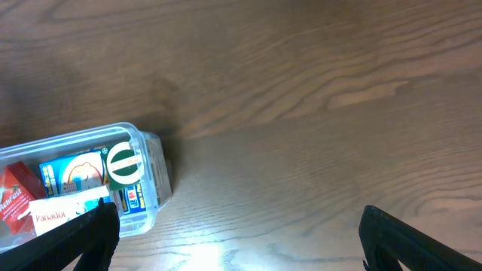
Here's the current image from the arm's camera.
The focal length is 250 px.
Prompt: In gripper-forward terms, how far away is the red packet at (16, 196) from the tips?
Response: Approx. 190 millimeters

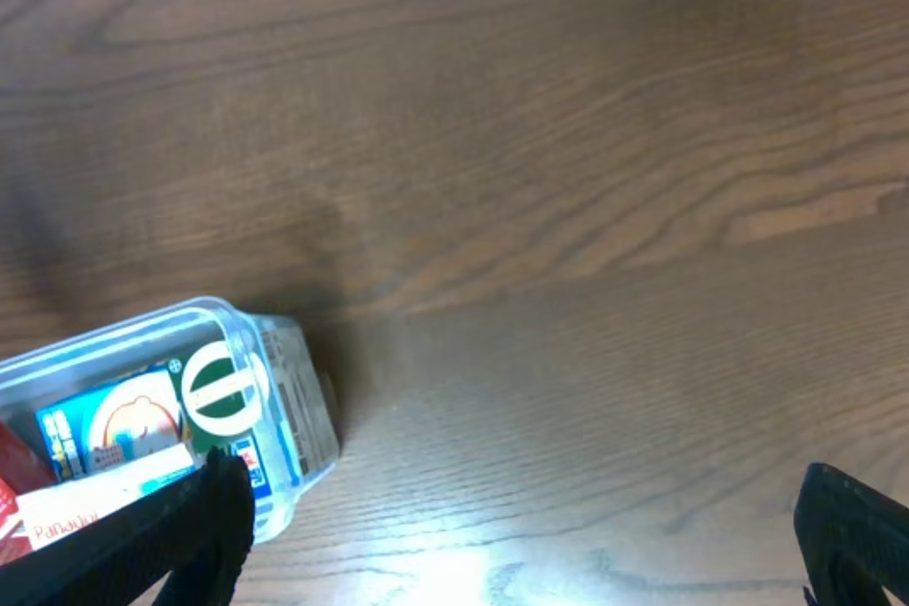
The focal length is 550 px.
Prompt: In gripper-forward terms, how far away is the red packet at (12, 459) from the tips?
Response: Approx. 186 millimeters

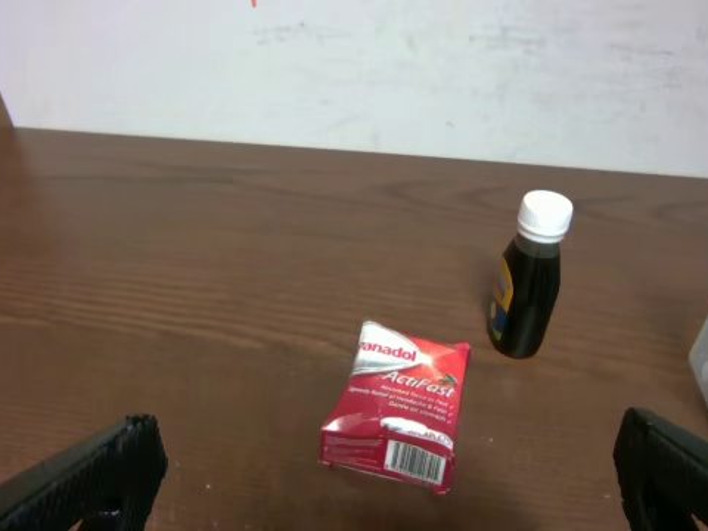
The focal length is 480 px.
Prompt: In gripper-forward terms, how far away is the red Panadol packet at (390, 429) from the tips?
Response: Approx. 109 millimeters

